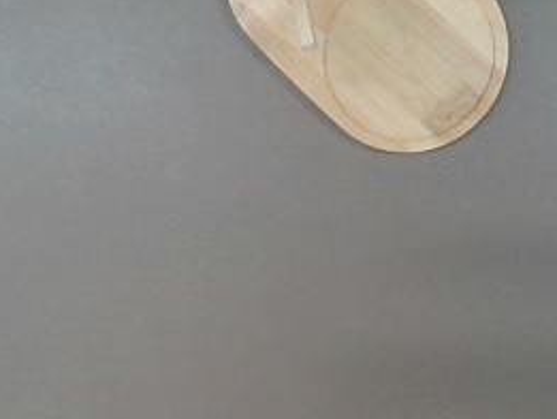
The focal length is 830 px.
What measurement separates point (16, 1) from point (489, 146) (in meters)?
0.359

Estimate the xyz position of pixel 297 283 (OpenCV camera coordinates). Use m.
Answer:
(0.014, 0.056, 0.620)

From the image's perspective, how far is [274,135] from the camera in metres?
0.611

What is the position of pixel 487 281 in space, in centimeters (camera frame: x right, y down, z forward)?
(15.4, 5.4, 61.8)

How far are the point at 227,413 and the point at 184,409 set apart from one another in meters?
0.033

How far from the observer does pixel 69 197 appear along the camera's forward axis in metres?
0.616

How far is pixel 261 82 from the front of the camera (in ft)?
1.994

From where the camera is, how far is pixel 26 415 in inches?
24.80

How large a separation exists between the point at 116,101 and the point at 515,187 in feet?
0.976

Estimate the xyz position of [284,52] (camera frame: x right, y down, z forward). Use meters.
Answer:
(0.004, -0.110, 0.597)

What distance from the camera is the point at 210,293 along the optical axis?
62.1cm

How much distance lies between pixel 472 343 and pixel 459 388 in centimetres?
3.6

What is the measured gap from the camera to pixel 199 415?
0.629 m

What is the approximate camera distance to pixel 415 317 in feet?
2.037

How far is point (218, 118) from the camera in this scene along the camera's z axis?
61.0 centimetres

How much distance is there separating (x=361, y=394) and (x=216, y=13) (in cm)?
30.1

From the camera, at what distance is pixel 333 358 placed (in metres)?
0.624

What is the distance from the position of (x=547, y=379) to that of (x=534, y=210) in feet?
0.420
